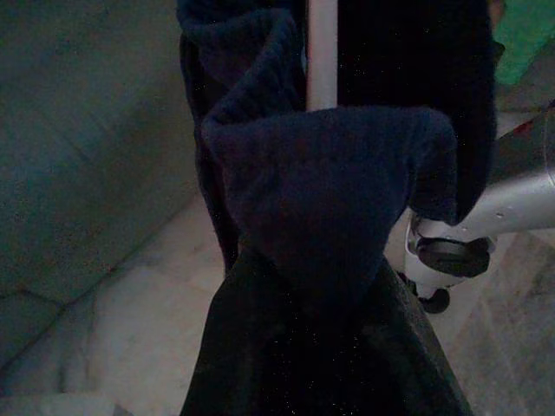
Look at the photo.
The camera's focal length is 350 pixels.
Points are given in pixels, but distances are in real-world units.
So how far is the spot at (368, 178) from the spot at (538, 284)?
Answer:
approx. 32.8 in
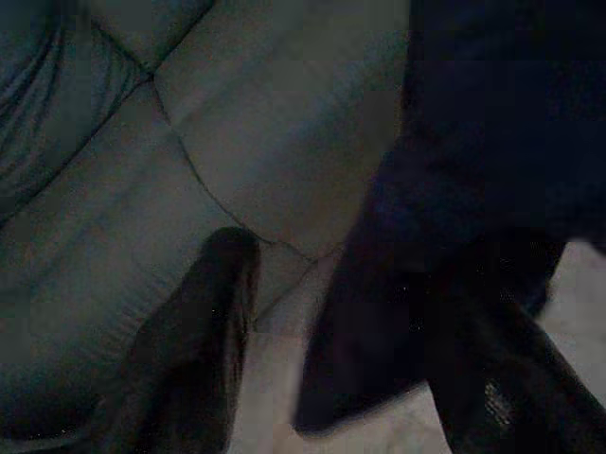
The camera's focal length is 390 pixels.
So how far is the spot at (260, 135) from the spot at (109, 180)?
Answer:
approx. 12.1 in
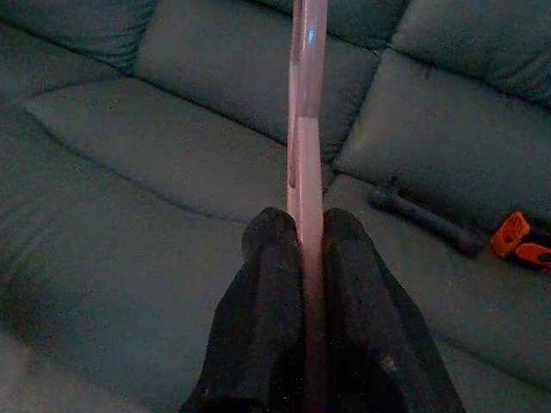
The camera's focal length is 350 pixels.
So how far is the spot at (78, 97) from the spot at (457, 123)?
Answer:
approx. 27.0 in
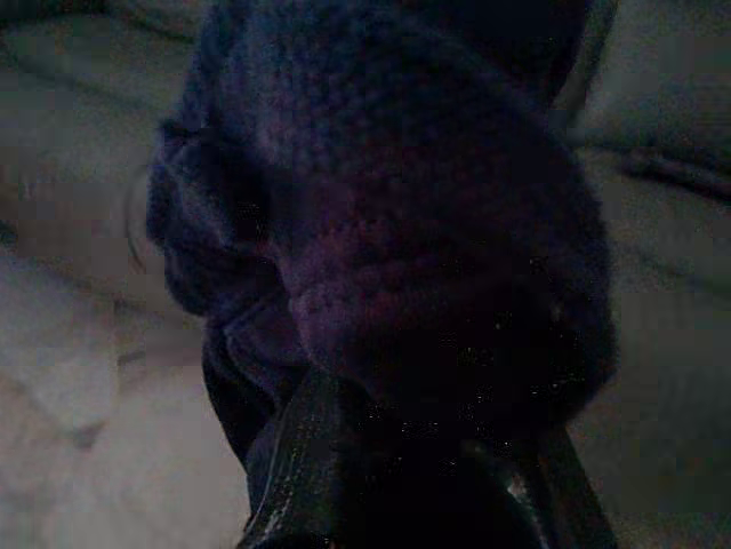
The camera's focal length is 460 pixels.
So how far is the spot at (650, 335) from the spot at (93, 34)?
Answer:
approx. 39.5 in
